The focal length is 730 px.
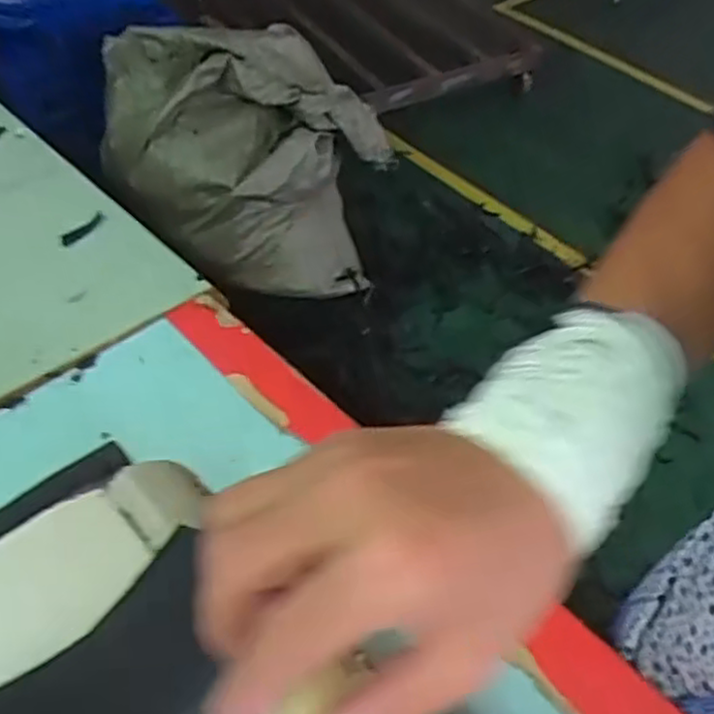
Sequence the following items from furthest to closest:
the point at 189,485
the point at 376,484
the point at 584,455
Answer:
the point at 189,485 → the point at 584,455 → the point at 376,484

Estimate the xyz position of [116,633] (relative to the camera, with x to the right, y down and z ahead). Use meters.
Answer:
(-0.087, 0.101, 0.264)

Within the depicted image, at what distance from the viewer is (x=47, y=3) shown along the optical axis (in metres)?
1.575

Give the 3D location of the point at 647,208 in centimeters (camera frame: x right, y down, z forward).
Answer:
(12.6, -6.4, 31.6)

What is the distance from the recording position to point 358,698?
0.212m

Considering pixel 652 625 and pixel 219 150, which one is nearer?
pixel 652 625

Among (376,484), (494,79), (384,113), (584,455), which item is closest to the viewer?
(376,484)

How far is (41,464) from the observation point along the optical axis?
1.645ft

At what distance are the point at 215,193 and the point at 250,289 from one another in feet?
0.747

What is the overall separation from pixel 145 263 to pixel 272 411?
199 millimetres

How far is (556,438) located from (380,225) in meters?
1.572

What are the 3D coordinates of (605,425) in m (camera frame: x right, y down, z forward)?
(0.080, 0.022, 0.235)

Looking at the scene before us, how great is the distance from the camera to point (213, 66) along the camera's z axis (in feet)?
4.845

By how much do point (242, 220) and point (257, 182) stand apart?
0.091 meters

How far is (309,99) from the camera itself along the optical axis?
4.896 feet

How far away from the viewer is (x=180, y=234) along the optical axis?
1.537m

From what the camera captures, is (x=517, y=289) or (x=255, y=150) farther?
(x=517, y=289)

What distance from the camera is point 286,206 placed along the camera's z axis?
1.593m

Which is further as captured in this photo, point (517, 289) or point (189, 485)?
point (517, 289)

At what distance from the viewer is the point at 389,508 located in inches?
7.81

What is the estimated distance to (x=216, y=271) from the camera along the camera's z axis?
1.609m

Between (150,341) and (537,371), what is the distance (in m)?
0.391

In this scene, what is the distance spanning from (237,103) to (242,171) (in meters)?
0.144
